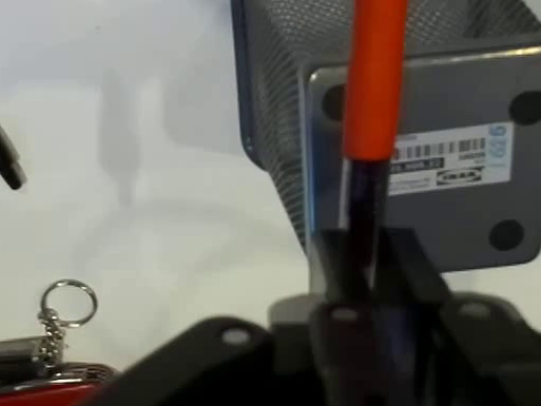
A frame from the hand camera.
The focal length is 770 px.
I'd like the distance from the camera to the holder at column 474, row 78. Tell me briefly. About 202 millimeters from the camera.
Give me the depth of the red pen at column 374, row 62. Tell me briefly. Somewhere near 149 millimeters.
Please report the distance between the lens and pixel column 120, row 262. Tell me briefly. The depth is 351 millimeters.
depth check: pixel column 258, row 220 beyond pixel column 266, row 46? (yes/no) Yes
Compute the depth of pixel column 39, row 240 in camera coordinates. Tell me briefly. Roughly 342 millimeters.
